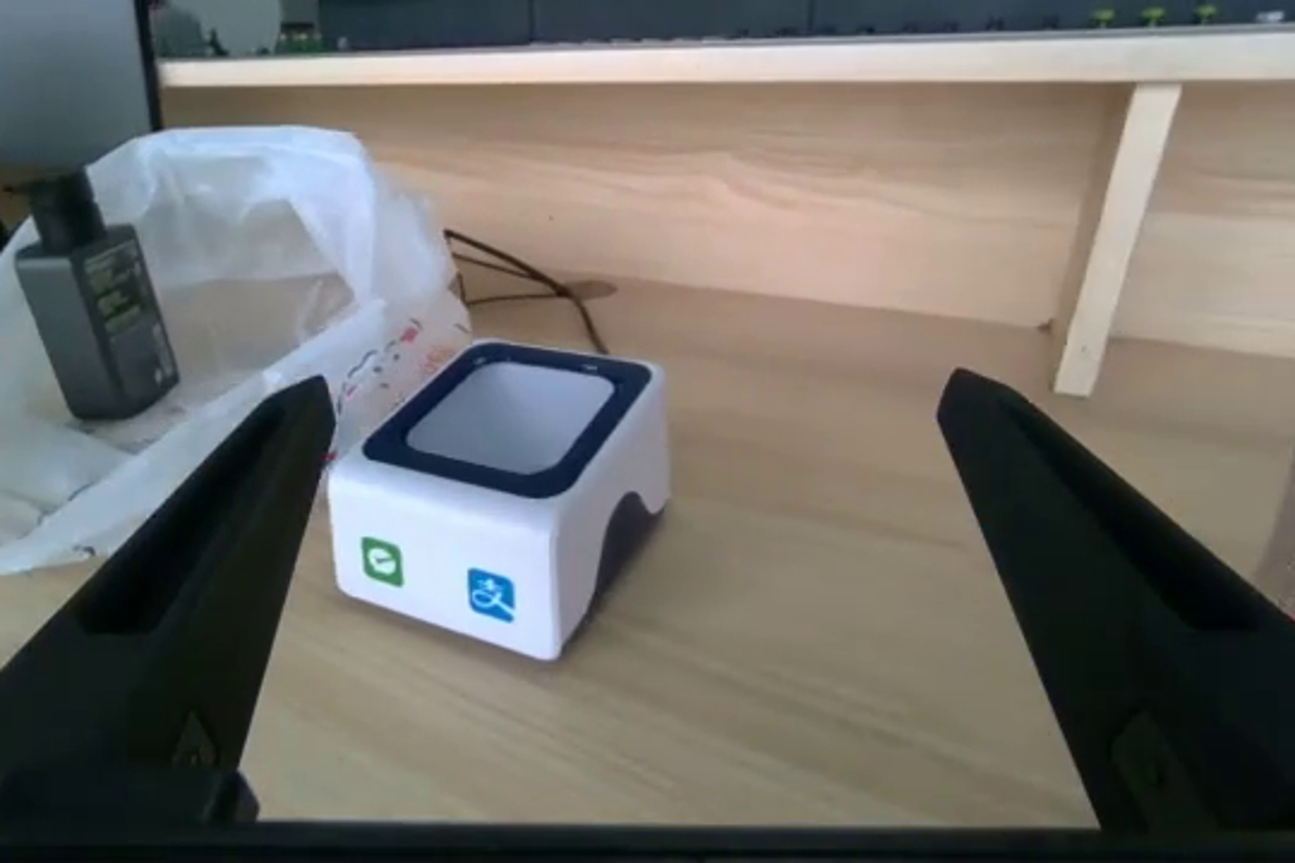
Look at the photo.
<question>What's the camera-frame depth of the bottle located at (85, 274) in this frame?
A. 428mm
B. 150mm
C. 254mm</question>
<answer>A</answer>
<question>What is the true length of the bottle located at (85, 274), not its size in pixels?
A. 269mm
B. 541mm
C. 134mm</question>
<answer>C</answer>
